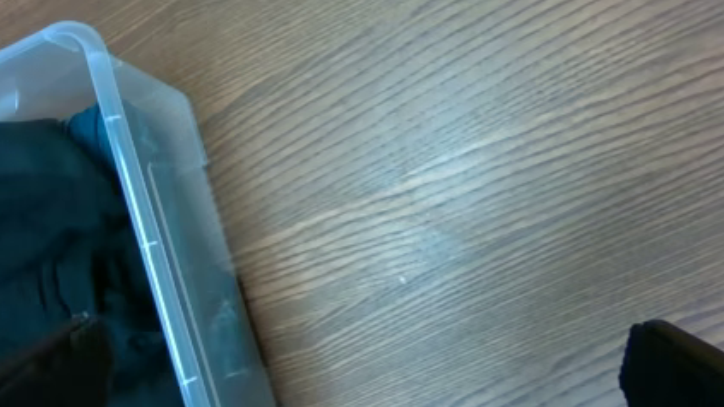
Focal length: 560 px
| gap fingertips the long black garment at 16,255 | 37.0cm |
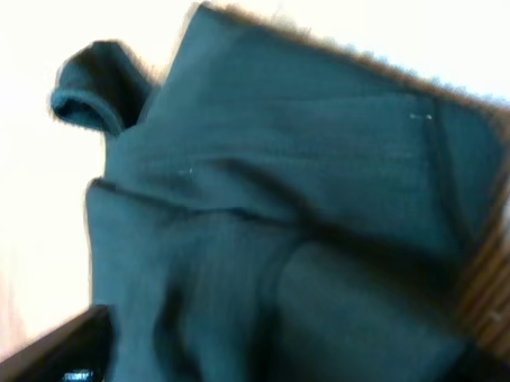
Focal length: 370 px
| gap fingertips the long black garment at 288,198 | 3.5cm |
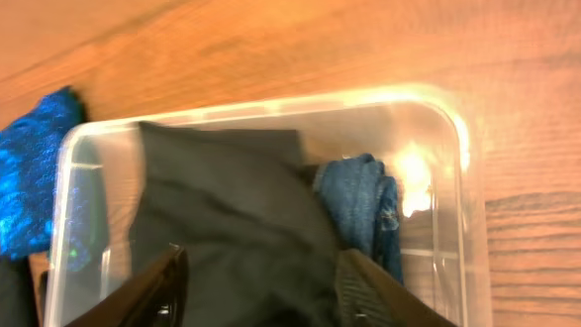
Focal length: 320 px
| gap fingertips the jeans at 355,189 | 12.3cm |
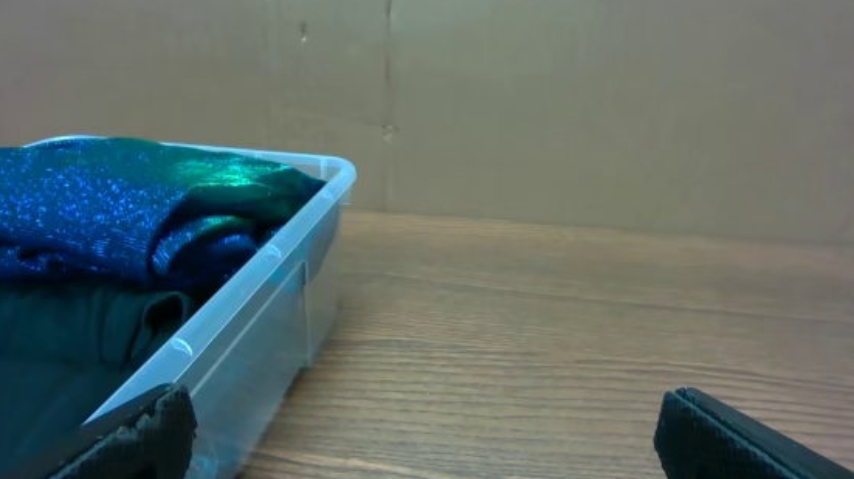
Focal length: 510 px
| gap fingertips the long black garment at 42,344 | 22.3cm |
